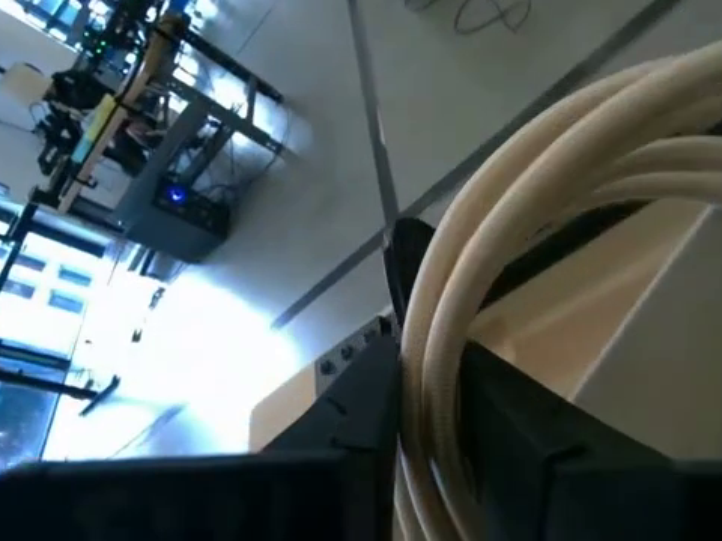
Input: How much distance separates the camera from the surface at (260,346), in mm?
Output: 2292 millimeters
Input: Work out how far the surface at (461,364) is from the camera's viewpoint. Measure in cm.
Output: 10 centimeters
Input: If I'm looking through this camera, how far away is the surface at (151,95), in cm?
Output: 285 centimeters
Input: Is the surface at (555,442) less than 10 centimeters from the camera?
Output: yes
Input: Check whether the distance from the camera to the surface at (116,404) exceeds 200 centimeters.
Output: yes
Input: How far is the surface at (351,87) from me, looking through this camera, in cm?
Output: 261 centimeters
